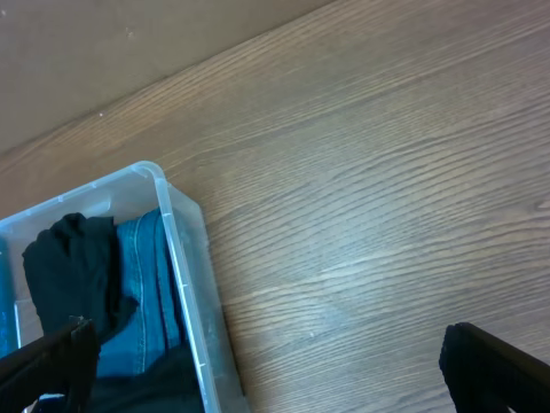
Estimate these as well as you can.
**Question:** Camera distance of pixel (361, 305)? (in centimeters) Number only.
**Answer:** 46.5

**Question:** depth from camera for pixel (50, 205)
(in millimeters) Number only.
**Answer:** 454

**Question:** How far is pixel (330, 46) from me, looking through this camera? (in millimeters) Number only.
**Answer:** 545

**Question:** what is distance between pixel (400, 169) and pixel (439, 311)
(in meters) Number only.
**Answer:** 0.181

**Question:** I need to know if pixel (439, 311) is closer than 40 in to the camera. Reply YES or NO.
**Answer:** YES

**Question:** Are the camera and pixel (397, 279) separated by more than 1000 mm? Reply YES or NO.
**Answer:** NO

